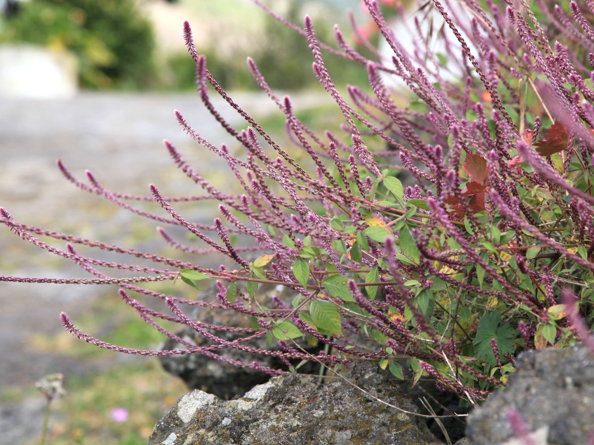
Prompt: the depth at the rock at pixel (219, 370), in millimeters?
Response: 1742 mm

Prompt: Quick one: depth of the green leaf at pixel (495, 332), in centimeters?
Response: 129.8 cm

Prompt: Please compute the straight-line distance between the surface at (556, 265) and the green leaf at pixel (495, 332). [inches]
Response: 5.4 in

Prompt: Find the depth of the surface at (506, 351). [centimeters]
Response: 127.5 cm

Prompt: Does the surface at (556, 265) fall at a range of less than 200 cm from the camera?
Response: yes

